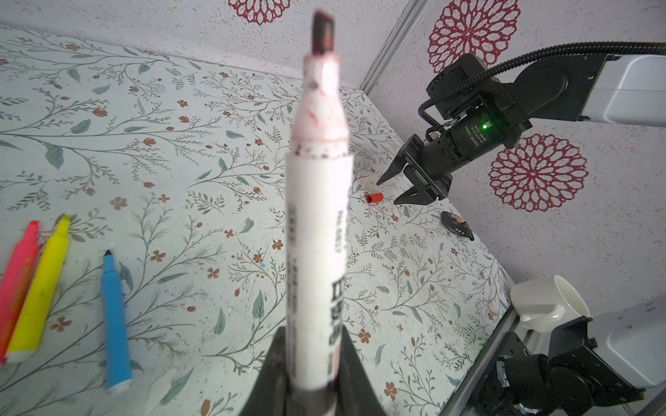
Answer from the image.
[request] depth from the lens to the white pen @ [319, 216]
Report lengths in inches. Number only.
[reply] 2.1
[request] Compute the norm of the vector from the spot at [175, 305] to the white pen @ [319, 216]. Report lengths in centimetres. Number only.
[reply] 26.2
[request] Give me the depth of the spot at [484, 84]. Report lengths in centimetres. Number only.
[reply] 29.6
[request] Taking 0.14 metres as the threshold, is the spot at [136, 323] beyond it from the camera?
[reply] yep
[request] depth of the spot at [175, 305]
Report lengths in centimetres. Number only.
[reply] 24.7
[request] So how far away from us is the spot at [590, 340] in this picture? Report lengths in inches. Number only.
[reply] 11.5
